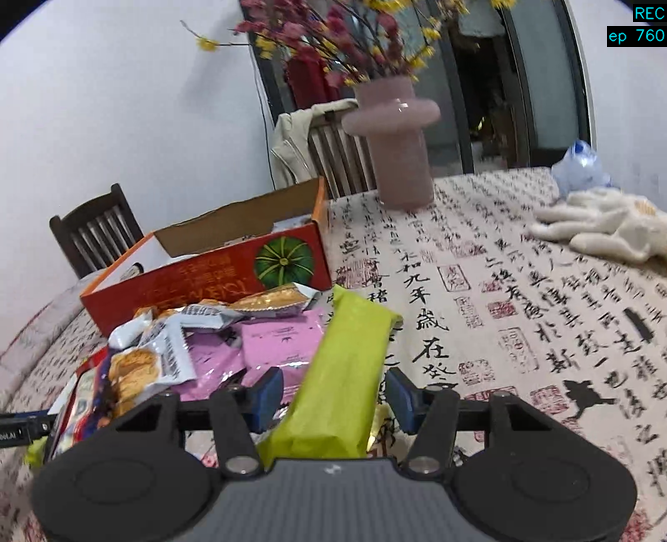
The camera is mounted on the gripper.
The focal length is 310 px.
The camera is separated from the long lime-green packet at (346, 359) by 0.163 metres.
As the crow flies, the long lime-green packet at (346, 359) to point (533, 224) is 0.264 metres.
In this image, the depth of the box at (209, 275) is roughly 0.273 metres.
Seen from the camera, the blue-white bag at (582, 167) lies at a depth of 0.265 metres.
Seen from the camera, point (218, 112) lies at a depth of 1.429 metres.
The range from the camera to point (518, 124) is 2.517 metres.
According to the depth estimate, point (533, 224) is 0.278 metres from the camera.
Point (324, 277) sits 0.277 metres from the camera.
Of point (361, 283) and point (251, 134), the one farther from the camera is point (251, 134).
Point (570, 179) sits 0.285 metres from the camera.
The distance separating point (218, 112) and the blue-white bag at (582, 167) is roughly 1.759 metres.
